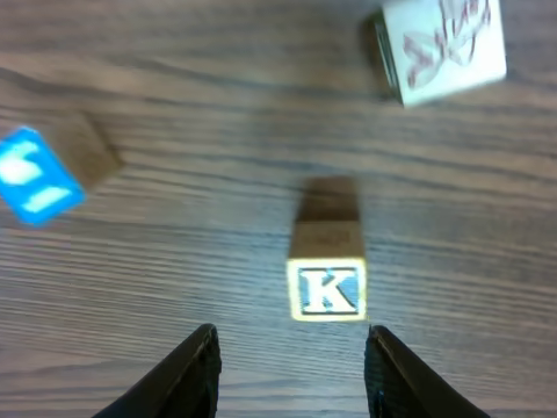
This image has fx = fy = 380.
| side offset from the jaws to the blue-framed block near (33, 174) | Left by 3.7 in |
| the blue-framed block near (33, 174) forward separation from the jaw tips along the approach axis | 2.2 in |
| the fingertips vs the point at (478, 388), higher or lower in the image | Higher |
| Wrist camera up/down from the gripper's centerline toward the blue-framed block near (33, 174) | Up |
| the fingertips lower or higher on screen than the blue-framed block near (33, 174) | Lower |
